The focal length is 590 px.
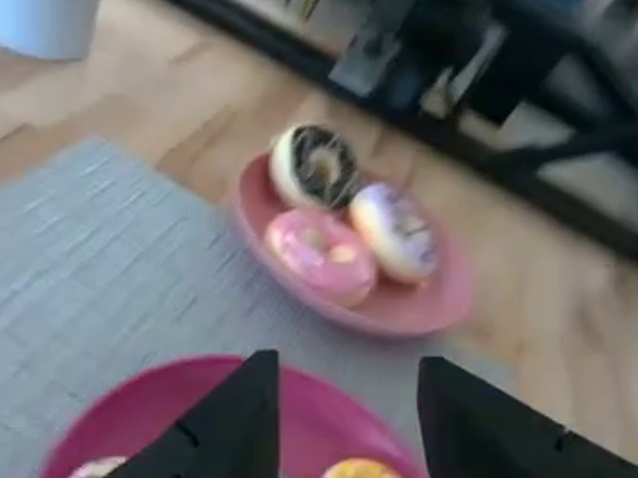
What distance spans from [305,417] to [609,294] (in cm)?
42.6

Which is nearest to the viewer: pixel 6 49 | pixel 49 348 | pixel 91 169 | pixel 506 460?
pixel 506 460

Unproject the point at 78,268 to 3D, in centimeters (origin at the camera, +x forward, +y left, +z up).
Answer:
(34.2, 14.2, -1.8)

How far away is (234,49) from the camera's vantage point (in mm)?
666

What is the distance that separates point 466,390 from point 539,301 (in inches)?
19.04

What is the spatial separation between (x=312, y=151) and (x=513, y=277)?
9.15 inches

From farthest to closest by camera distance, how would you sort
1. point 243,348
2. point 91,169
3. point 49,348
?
point 91,169 → point 243,348 → point 49,348

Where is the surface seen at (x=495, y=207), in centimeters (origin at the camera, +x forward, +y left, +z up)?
(65.0, -19.3, 3.4)

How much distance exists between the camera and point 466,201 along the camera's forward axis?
2.059ft

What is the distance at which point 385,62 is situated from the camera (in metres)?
0.652

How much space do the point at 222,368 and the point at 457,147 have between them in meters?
0.473

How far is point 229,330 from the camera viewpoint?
14.01 inches

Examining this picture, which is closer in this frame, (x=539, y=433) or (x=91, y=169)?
(x=539, y=433)

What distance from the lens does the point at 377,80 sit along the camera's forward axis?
66.9 centimetres

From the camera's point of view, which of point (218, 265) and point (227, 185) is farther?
point (227, 185)

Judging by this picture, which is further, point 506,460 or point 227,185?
point 227,185

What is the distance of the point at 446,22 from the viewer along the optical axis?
580 mm

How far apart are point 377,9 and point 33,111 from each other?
0.323m

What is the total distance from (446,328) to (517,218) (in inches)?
9.83

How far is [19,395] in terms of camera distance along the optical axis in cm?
27.0

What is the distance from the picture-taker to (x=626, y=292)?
0.625m

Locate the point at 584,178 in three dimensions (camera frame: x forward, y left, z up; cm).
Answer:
(77.5, -34.4, 7.8)

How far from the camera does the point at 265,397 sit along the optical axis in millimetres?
83
